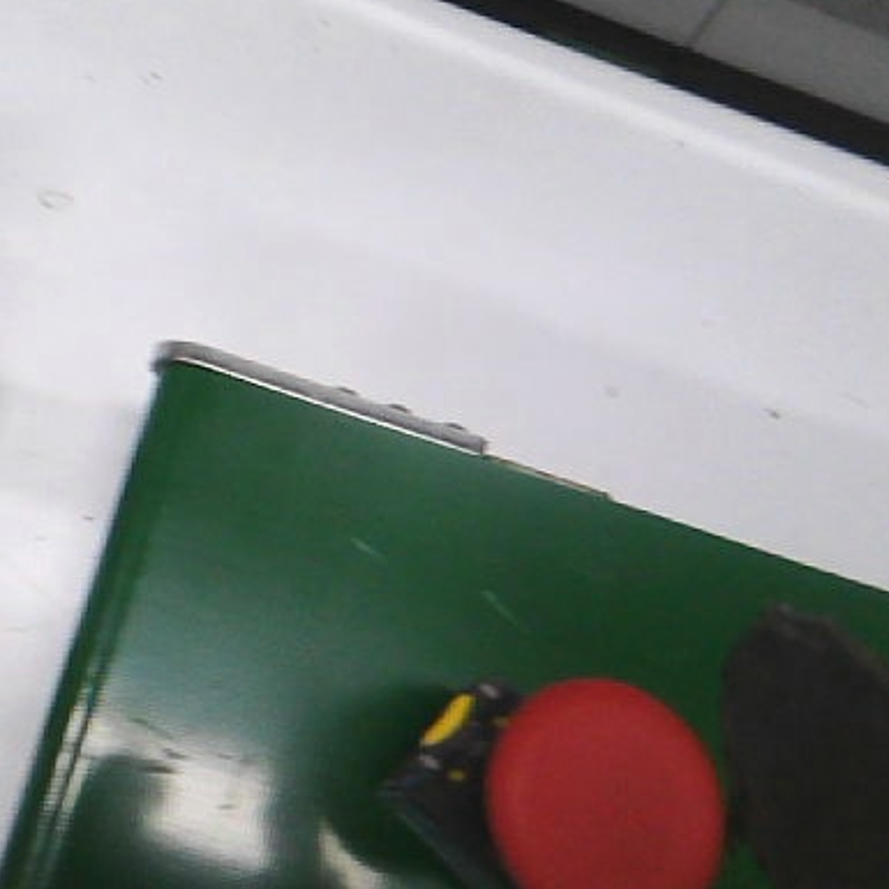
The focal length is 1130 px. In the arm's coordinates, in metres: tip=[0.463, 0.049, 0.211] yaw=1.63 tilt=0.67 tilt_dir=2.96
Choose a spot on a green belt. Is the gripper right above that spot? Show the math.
Green belt: pixel (289, 693)
Spot straight below the gripper: (191, 766)
Error right in the picture ≈ 0.020 m
Error up in the picture ≈ 0.016 m
Picture right, in the arm's axes = (cos(yaw), sin(yaw)) = (cos(1.63), sin(1.63)) = (-0.059, 0.998)
Picture up, in the arm's axes = (-sin(yaw), cos(yaw)) = (-0.998, -0.059)
Move = error right * picture right + error up * picture up = 0.020 * (-0.059, 0.998) + 0.016 * (-0.998, -0.059) = (-0.017, 0.019) m
Goal = tip + move = (0.463, 0.049) + (-0.017, 0.019) = (0.446, 0.068) m
Distance to move = sqrt((-0.017)^2 + 0.019^2) = 0.025 m
Lined up (within 0.02 m)? 0.025 >= 0.02, so no
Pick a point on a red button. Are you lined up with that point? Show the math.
Red button: pixel (599, 807)
Spot straight below the gripper: (191, 766)
Error right in the picture ≈ 0.053 m
Error up in the picture ≈ -0.004 m
Picture right, in the arm's axes = (cos(yaw), sin(yaw)) = (cos(1.63), sin(1.63)) = (-0.059, 0.998)
Picture up, in the arm's axes = (-sin(yaw), cos(yaw)) = (-0.998, -0.059)
Move = error right * picture right + error up * picture up = 0.053 * (-0.059, 0.998) + (-0.004) * (-0.998, -0.059) = (0.001, 0.053) m
Goal = tip + move = (0.463, 0.049) + (0.001, 0.053) = (0.464, 0.102) m
Distance to move = sqrt(0.001^2 + 0.053^2) = 0.053 m
Lined up (within 0.02 m)? 0.053 >= 0.02, so no
